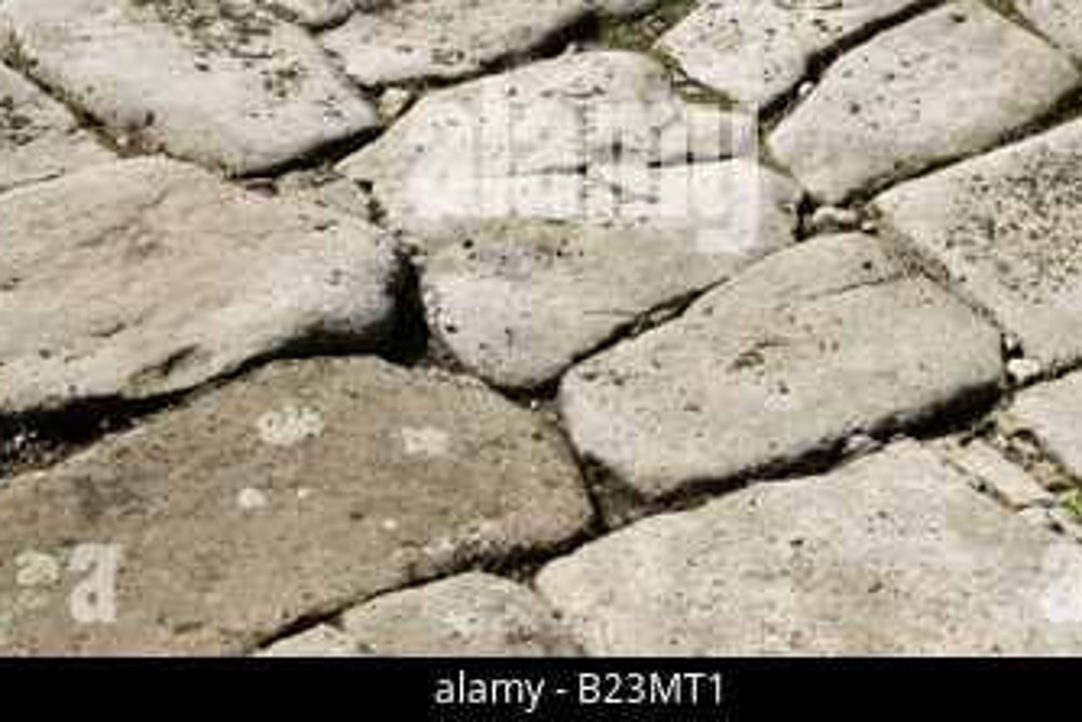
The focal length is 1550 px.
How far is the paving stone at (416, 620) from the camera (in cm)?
168.1
